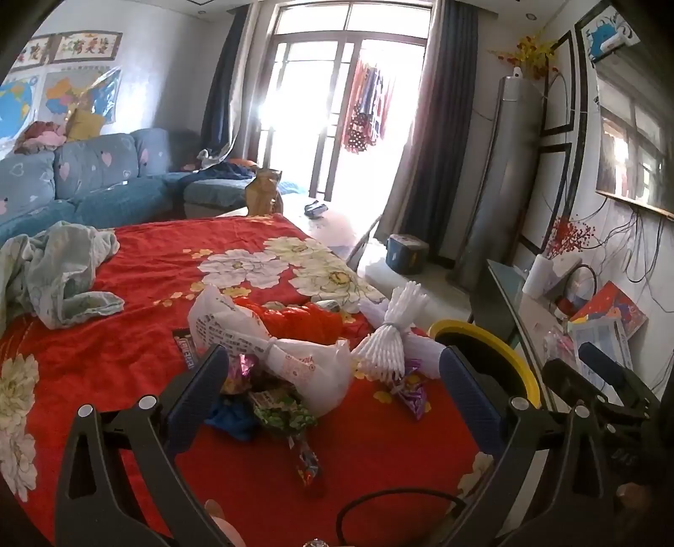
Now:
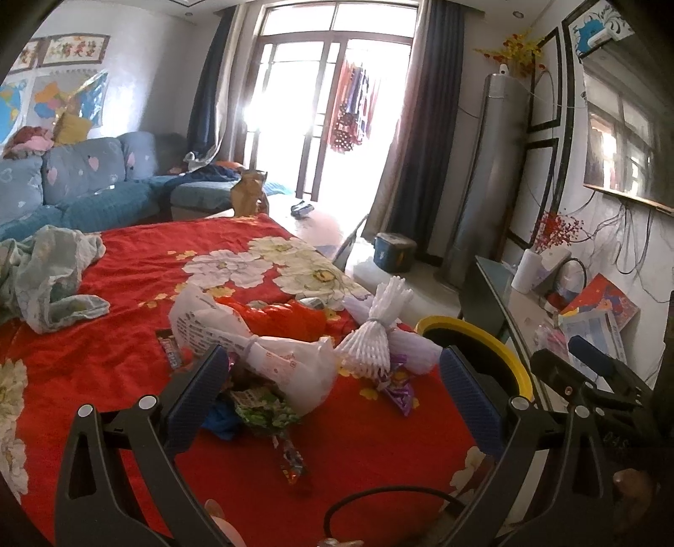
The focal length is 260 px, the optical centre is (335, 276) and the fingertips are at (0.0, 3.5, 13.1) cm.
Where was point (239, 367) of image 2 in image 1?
[258, 369]
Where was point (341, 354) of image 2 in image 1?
[358, 357]
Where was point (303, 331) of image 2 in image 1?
[320, 334]
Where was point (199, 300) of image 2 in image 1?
[219, 302]
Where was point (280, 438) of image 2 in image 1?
[297, 440]
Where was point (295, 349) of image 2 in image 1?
[313, 352]
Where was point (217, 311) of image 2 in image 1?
[237, 313]
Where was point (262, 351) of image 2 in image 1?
[281, 353]
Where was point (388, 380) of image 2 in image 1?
[401, 383]
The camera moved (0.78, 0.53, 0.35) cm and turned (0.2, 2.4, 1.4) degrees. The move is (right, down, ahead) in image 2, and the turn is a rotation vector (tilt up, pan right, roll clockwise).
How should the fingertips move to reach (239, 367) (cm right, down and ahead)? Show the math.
In image 1: (258, 369)
Lens distortion: small
With the camera's turn undone = (258, 369) rotated by (-0.2, -2.4, -1.4) degrees = (248, 373)
Disparity in x = 248 − 239 = 9 px, too small to triangulate
Estimated depth ≈ 20.1 cm
Right of the camera ≈ -8.1 cm
Down from the camera ≈ 7.8 cm
Offset = (right, down, depth) − fingertips = (-8.1, 7.8, 20.1) − (0.0, 3.5, 13.1) = (-8.1, 4.3, 7.0) cm
Between the fingers? no
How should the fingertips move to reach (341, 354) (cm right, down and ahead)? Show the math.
In image 1: (358, 357)
Lens distortion: small
With the camera's turn undone = (358, 357) rotated by (-0.2, -2.4, -1.4) degrees = (349, 357)
Disparity in x = 349 − 341 = 8 px, too small to triangulate
Estimated depth ≈ 24.5 cm
Right of the camera ≈ 0.7 cm
Down from the camera ≈ 7.6 cm
Offset = (right, down, depth) − fingertips = (0.7, 7.6, 24.5) − (0.0, 3.5, 13.1) = (0.7, 4.1, 11.4) cm
Between the fingers? no
